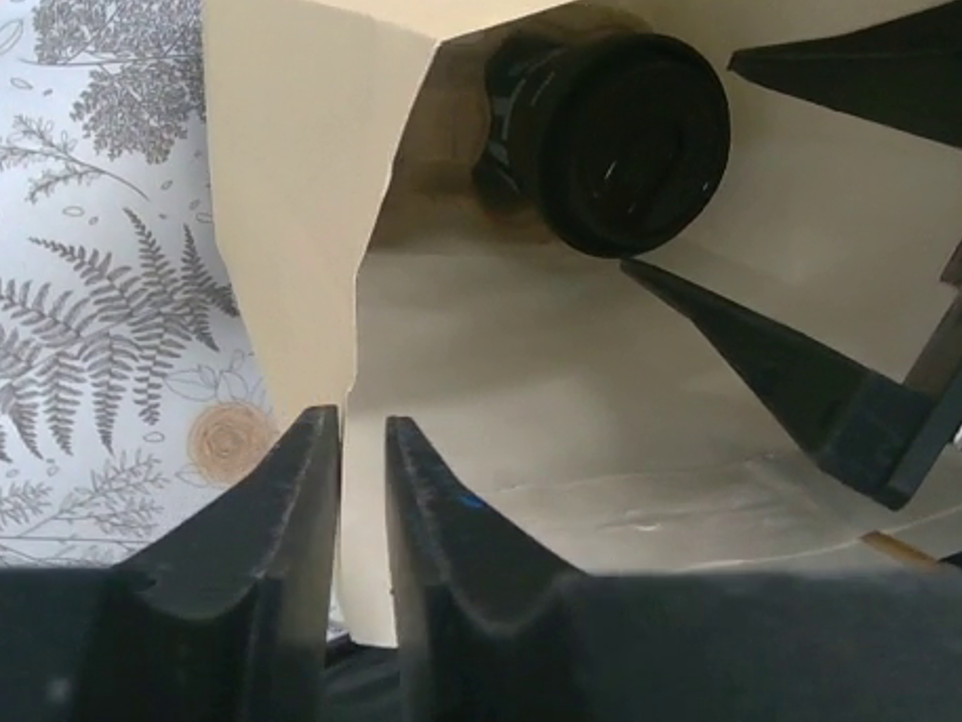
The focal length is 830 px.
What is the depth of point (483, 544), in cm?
8.7
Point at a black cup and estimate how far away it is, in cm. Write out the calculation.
Position in the image: (609, 129)
Edge pixels: (602, 38), (602, 255)
Size in pixels = 255 - 38 = 217 px
True size: about 7.4 cm
Depth = focal length * true size / size in pixels = 830 * 7.4 / 217 = 28.3 cm
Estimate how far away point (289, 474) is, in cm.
10.7
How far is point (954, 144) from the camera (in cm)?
22.2
